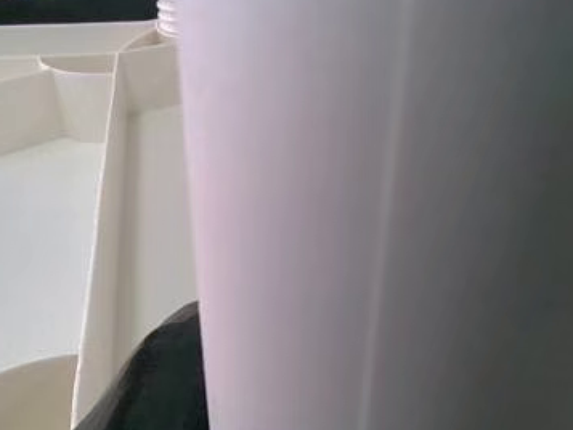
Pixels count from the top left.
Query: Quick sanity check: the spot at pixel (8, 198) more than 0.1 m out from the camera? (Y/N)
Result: Y
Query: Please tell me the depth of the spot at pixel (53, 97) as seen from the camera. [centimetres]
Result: 33.1
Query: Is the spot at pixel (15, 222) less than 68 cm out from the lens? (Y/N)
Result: Y
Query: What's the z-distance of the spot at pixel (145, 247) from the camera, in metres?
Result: 0.240
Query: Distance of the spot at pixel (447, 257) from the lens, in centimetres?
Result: 4.6
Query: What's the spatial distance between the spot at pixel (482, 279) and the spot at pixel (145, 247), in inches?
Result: 8.1
